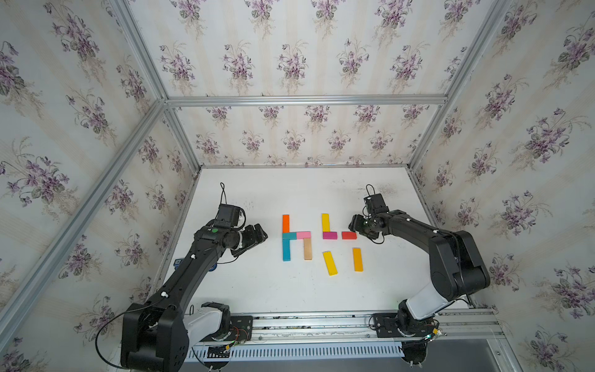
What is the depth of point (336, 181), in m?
1.168
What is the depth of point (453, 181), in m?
0.984
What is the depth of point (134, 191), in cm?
79.8
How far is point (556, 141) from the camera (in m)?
0.601
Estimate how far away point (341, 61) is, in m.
0.882
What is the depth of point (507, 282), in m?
0.739
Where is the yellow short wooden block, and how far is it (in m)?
(326, 219), 1.008 m
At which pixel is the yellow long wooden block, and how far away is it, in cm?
(332, 270), 87.5 cm
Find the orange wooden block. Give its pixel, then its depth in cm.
(286, 218), 100.9 cm
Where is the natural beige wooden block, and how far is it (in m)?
(307, 242), 0.939 m
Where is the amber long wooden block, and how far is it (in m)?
(358, 262), 0.904 m
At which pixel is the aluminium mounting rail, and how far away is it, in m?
(356, 327), 0.763 m
